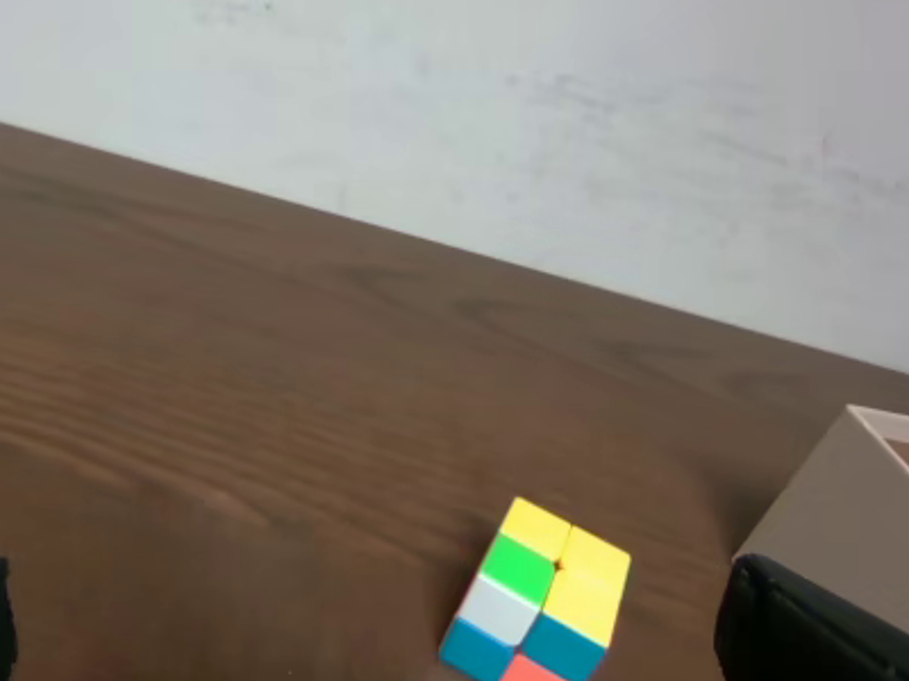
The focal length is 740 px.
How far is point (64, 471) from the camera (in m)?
0.32
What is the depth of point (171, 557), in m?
0.30
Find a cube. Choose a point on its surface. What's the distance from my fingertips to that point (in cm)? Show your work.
Where the fingertips would meet: at (348, 596), depth: about 9.5 cm
Cube: at (528, 636), depth: about 26.0 cm
Forward = object depth - fingertip depth = 26.0 - 9.5 = 16.5 cm
Right of the fingertips: about 6.2 cm
Down from the fingertips: about 7.3 cm
Total distance = sqrt(forward^2 + right^2 + down^2) = sqrt(16.5^2 + 6.2^2 + 7.3^2) = 19.1 cm
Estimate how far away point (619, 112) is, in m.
0.55
